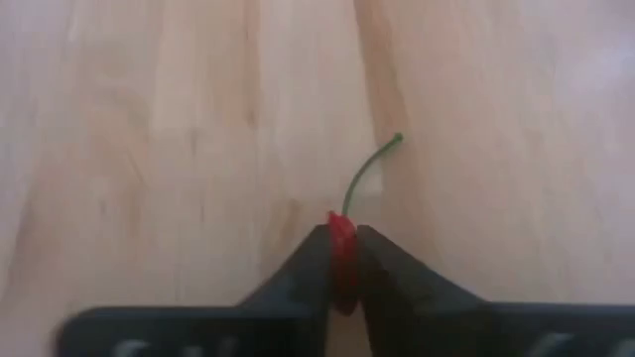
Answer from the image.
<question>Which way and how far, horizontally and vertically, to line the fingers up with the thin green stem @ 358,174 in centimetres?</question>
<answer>That's 0.6 cm right and 1.5 cm up.</answer>
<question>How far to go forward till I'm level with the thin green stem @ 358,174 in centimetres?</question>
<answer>Around 2.0 cm forward.</answer>
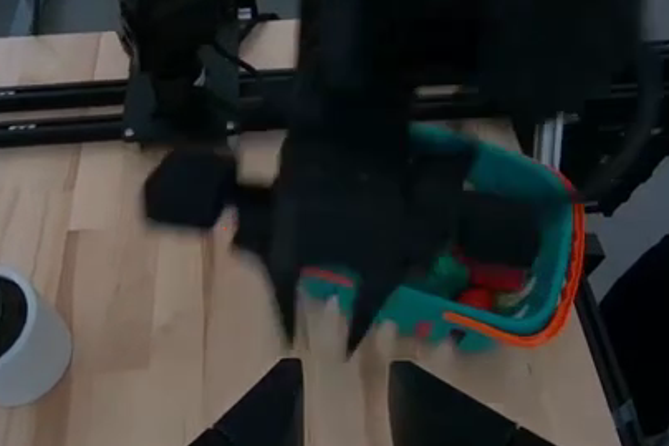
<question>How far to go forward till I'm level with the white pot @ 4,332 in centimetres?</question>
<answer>Around 27.3 cm forward.</answer>
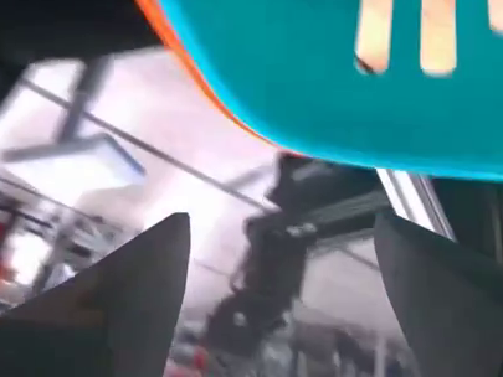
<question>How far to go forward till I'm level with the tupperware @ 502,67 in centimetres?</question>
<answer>Around 6.3 cm forward.</answer>
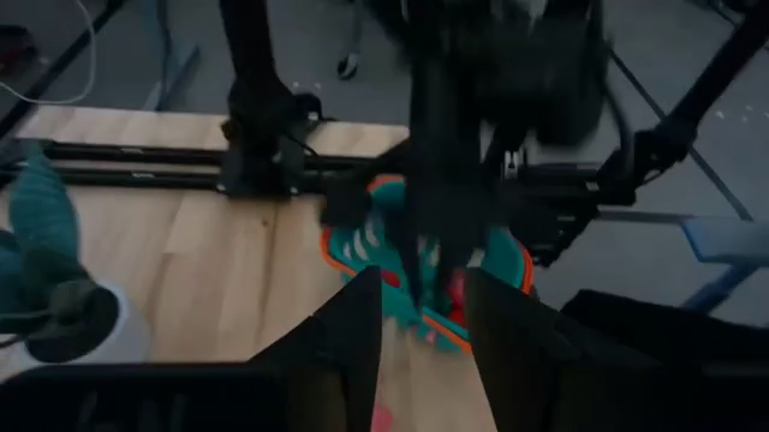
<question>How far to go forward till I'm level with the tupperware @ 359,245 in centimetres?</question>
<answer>Around 33.4 cm forward.</answer>
